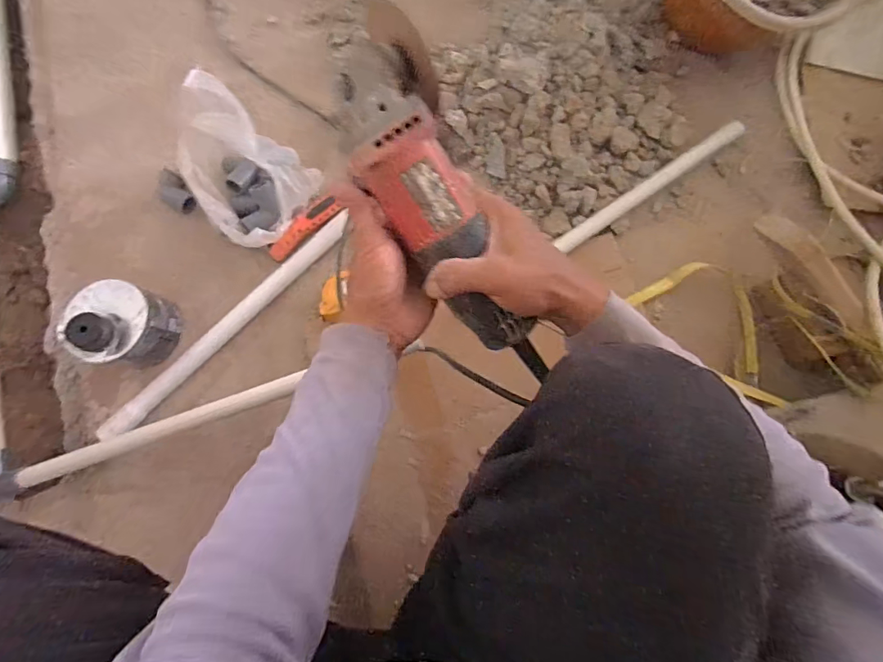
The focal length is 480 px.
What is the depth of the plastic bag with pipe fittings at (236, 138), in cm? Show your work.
Edge pixels: (180, 88), (308, 204)
True size ≈ 22.8 cm
Apparent size = √((308 - 180)² + (204 - 88)²) = 173 px
Distance from the camera = focal length · true size / apparent size = 480 · 22.8 / 173 = 63.3 cm
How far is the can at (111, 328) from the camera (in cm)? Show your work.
Edge pixels: (55, 326), (182, 326)
True size ≈ 15.5 cm
Apparent size = 182 - 55 = 127 px
Distance from the camera = focal length · true size / apparent size = 480 · 15.5 / 127 = 58.6 cm
